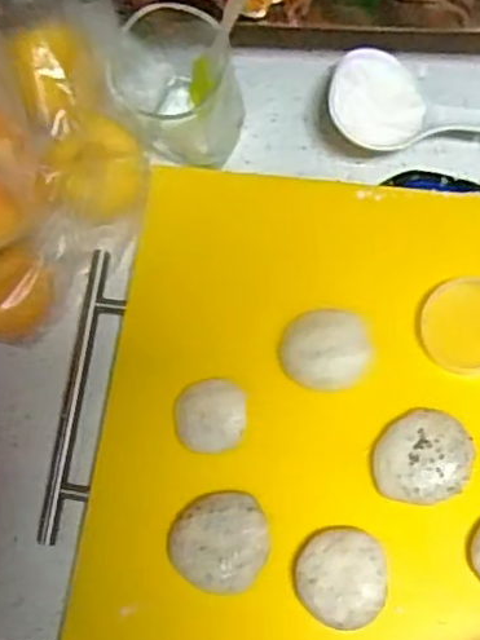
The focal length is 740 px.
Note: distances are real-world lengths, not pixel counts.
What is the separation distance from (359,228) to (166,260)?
0.13m

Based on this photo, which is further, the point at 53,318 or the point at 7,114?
the point at 53,318

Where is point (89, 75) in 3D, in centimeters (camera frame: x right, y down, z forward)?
(-8.9, -14.3, 50.8)

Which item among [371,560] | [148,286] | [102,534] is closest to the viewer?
[371,560]

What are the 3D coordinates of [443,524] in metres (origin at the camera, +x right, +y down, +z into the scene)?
(0.122, 0.122, 0.423)

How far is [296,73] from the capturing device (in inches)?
21.51

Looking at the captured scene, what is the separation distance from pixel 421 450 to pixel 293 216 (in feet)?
0.58

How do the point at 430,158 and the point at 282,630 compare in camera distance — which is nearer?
the point at 282,630

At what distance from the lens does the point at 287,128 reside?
0.55 m

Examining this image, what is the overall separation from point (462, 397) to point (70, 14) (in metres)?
0.33

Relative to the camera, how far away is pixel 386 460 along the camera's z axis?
0.43 m

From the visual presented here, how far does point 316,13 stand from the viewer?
51.8cm

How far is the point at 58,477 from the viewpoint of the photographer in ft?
1.62

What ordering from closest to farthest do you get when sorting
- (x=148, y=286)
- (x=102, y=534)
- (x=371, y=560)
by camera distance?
(x=371, y=560)
(x=102, y=534)
(x=148, y=286)

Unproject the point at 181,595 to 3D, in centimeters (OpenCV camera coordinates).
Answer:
(-3.6, 16.9, 43.9)

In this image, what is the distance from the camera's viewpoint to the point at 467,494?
42.4cm

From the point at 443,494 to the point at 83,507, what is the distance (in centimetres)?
23.4

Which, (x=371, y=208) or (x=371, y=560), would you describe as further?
(x=371, y=208)

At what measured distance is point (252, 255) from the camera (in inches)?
19.67

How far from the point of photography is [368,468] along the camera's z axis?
442 mm

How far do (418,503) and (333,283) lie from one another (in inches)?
5.93

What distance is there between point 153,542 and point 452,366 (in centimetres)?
21.4

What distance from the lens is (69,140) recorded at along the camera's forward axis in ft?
1.62
